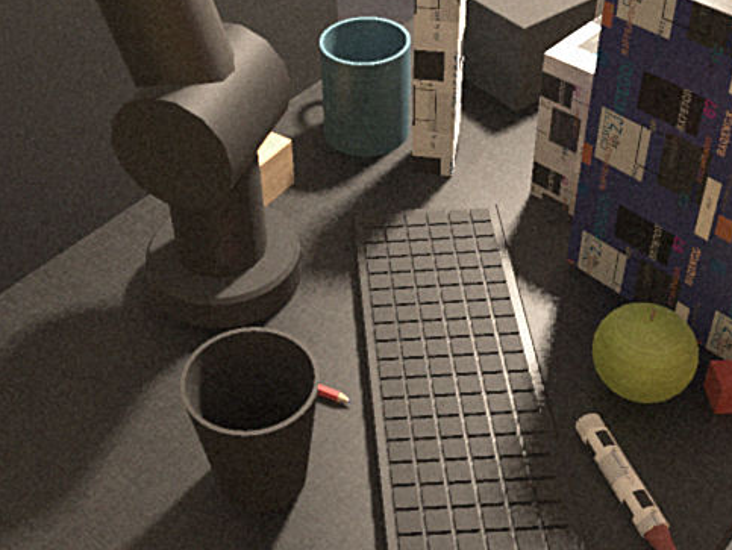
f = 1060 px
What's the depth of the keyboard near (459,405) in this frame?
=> The depth is 0.789 m.
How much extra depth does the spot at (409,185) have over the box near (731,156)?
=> About 0.262 m further away.
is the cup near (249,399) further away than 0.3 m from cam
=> yes
